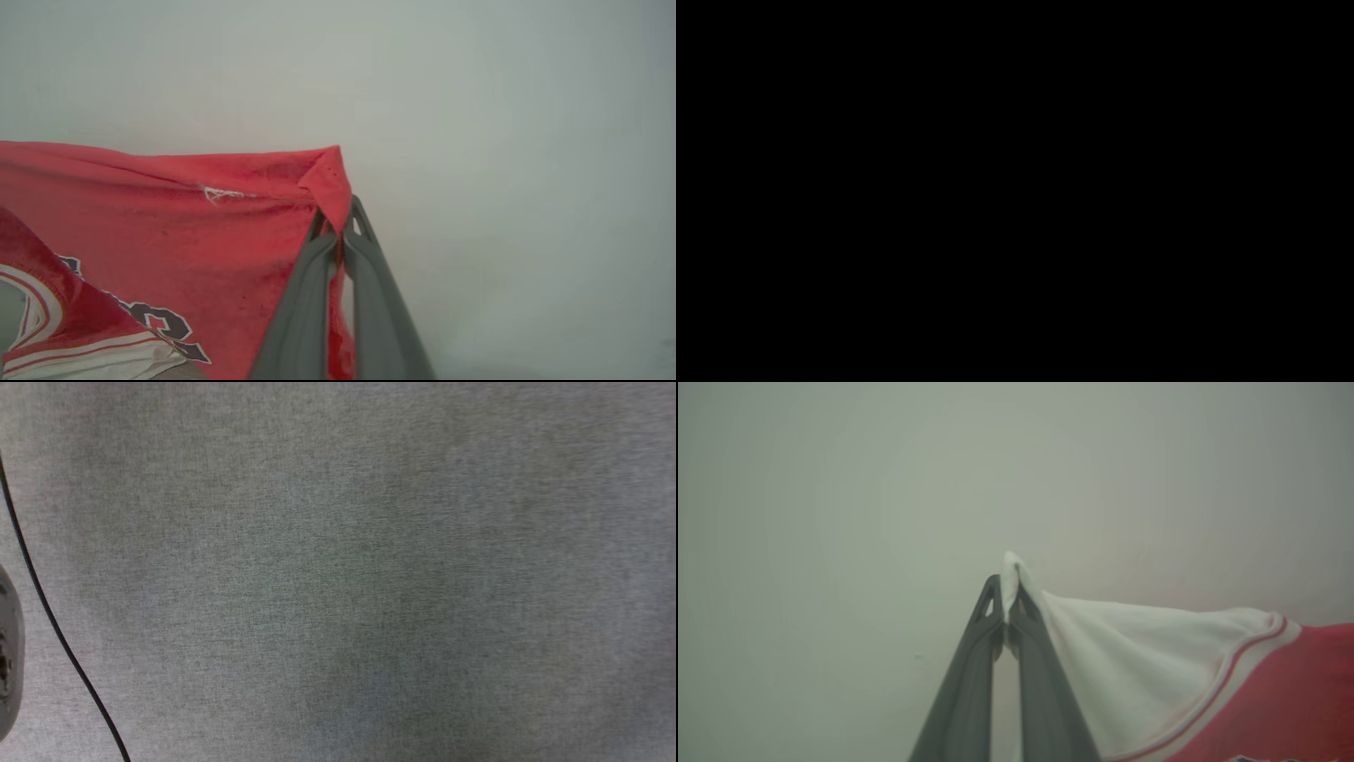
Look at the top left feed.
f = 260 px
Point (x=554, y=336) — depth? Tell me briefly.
Its depth is about 295 millimetres.
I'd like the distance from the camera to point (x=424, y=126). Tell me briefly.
Depth: 218 millimetres.
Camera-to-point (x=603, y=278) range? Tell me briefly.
250 millimetres.
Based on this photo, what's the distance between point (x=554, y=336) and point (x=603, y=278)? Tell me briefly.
About 98 millimetres.
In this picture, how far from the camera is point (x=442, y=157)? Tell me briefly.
It's 226 millimetres away.
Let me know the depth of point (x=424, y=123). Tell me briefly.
Roughly 217 millimetres from the viewpoint.
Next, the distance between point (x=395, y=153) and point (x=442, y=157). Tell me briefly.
Close to 41 millimetres.
